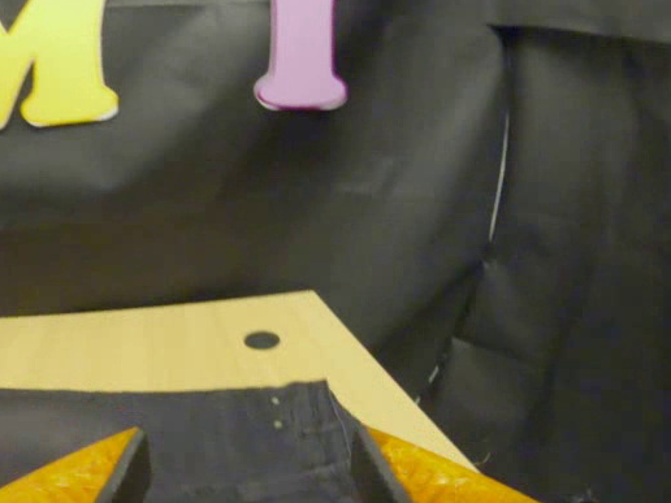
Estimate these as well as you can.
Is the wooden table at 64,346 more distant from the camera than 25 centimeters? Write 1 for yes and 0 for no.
1
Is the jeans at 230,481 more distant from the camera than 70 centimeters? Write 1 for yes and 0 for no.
0
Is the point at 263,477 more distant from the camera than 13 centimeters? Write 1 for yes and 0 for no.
1
